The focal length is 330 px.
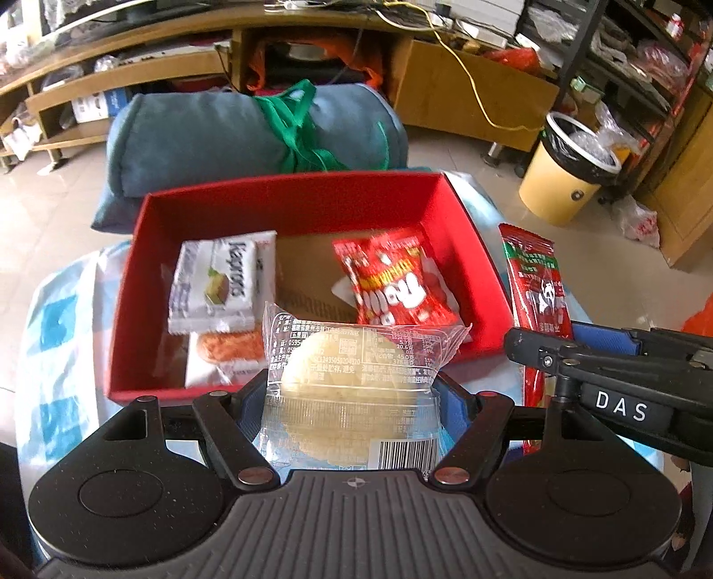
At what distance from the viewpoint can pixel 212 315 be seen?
197 mm

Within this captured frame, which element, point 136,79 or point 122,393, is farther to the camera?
point 136,79

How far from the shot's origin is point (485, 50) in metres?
0.602

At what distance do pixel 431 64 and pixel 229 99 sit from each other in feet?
1.747

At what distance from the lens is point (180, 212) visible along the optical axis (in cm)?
26.8

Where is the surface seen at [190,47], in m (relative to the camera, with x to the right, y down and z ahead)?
(-0.385, -0.593, 0.537)

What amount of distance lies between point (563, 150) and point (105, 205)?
3.099 ft

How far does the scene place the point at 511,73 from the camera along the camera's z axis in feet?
2.032

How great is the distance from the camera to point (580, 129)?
758mm

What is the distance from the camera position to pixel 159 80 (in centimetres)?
71.0

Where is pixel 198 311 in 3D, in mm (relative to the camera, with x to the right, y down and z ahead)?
(-99, 6, 194)

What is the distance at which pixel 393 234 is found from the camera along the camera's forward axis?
0.914 feet

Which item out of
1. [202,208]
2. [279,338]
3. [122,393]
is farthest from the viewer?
[202,208]

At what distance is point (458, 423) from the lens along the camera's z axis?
0.106 metres

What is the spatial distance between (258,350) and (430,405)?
12.2 centimetres

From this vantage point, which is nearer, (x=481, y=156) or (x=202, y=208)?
(x=202, y=208)

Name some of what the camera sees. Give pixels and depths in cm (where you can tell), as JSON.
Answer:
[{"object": "white wafer pack", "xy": [219, 285], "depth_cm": 20.7}, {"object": "orange-printed pack", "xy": [227, 356], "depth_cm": 19.7}, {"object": "clear-wrapped round pastry", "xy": [351, 382]}, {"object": "red candy bag", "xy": [396, 280], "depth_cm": 25.8}, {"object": "red box", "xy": [133, 285], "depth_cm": 21.0}, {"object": "rolled blue blanket", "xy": [250, 133], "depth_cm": 31.5}]

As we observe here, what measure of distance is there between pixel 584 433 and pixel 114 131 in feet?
1.404
